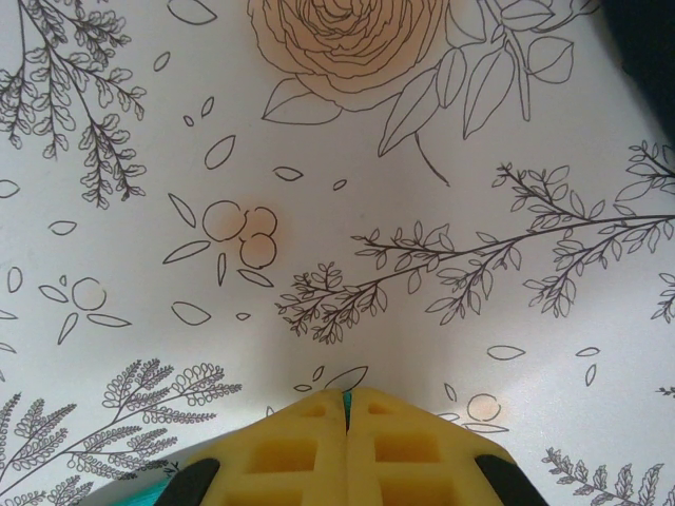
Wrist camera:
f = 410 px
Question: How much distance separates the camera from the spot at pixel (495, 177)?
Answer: About 8.4 cm.

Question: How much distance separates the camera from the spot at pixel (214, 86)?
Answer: About 8.4 cm.

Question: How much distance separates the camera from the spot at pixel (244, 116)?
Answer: About 8.4 cm.

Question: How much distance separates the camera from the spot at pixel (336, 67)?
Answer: About 8.2 cm.

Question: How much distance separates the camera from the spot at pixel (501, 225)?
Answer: About 8.6 cm.

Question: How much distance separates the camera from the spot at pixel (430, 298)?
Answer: About 9.0 cm.

